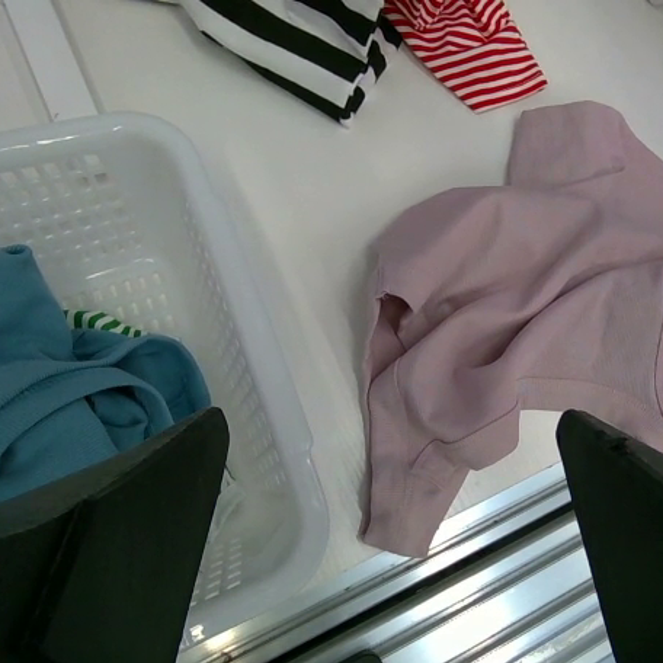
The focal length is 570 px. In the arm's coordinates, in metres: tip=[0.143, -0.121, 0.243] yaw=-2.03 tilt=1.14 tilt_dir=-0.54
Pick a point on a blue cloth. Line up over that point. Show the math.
Blue cloth: pixel (42, 399)
Spot straight below the gripper: (334, 475)
Error right in the image ≈ -0.142 m
Error up in the image ≈ 0.026 m
Image right, in the arm's axes = (cos(yaw), sin(yaw)) = (cos(-2.03), sin(-2.03)) = (-0.443, -0.896)
Image up, in the arm's axes = (-sin(yaw), cos(yaw)) = (0.896, -0.443)
Move = error right × image right + error up × image up = -0.142 × (-0.443, -0.896) + 0.026 × (0.896, -0.443) = (0.086, 0.116) m
Target = tip + move = (0.143, -0.121) + (0.086, 0.116) = (0.229, -0.005) m
Length of the move = √(0.086² + 0.116²) = 0.144 m
Lined up before moving (within 0.02 m)? 0.144 ≥ 0.02, so no
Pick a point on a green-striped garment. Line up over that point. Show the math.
Green-striped garment: pixel (77, 319)
Spot straight below the gripper: (334, 475)
Error right in the image ≈ -0.165 m
Error up in the image ≈ 0.089 m
Image right, in the arm's axes = (cos(yaw), sin(yaw)) = (cos(-2.03), sin(-2.03)) = (-0.443, -0.896)
Image up, in the arm's axes = (-sin(yaw), cos(yaw)) = (0.896, -0.443)
Move = error right × image right + error up × image up = -0.165 × (-0.443, -0.896) + 0.089 × (0.896, -0.443) = (0.153, 0.108) m
Target = tip + move = (0.143, -0.121) + (0.153, 0.108) = (0.296, -0.013) m
Length of the move = √(0.153² + 0.108²) = 0.187 m
Lined up before moving (within 0.02 m)? 0.187 ≥ 0.02, so no
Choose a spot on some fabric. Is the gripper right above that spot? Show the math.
Fabric: pixel (585, 284)
Spot straight below the gripper: (334, 475)
Error right in the image ≈ 0.167 m
Error up in the image ≈ 0.135 m
Image right, in the arm's axes = (cos(yaw), sin(yaw)) = (cos(-2.03), sin(-2.03)) = (-0.443, -0.896)
Image up, in the arm's axes = (-sin(yaw), cos(yaw)) = (0.896, -0.443)
Move = error right × image right + error up × image up = 0.167 × (-0.443, -0.896) + 0.135 × (0.896, -0.443) = (0.047, -0.209) m
Target = tip + move = (0.143, -0.121) + (0.047, -0.209) = (0.190, -0.330) m
Length of the move = √(0.047² + (-0.209)²) = 0.214 m
Lined up (within 0.02 m)? 0.214 ≥ 0.02, so no
